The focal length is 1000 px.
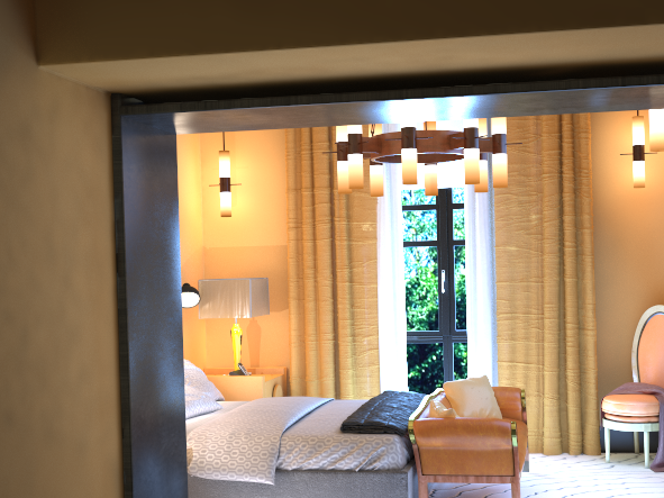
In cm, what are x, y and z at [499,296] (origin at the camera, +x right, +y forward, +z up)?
(131, 771, -37)

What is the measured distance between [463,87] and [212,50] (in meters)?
0.95

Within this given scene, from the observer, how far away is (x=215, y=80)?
12.4 ft

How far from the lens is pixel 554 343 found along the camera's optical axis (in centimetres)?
751

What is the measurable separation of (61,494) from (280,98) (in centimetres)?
165

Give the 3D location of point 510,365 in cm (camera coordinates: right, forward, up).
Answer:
(139, 768, -91)

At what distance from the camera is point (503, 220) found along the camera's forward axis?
303 inches

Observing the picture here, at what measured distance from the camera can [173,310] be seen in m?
4.44

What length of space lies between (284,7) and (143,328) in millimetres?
1524

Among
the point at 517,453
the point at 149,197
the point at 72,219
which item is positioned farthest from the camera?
the point at 517,453

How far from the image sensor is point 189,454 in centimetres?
574

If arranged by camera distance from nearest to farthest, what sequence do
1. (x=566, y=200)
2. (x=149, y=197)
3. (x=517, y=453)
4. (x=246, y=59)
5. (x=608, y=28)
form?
(x=608, y=28), (x=246, y=59), (x=149, y=197), (x=517, y=453), (x=566, y=200)

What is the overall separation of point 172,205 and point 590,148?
4.10 metres

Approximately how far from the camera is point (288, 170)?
804 cm

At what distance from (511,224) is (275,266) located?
6.48 feet

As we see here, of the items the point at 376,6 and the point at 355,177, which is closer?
the point at 376,6

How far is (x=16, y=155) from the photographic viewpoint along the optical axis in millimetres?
3300

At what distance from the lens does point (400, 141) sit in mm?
5824

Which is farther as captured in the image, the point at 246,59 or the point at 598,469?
the point at 598,469

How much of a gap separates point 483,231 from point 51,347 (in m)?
4.79

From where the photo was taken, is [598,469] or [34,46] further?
[598,469]

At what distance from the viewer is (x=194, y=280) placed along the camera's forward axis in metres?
8.19

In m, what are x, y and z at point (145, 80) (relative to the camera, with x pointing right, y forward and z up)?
(-0.69, 3.75, 0.62)
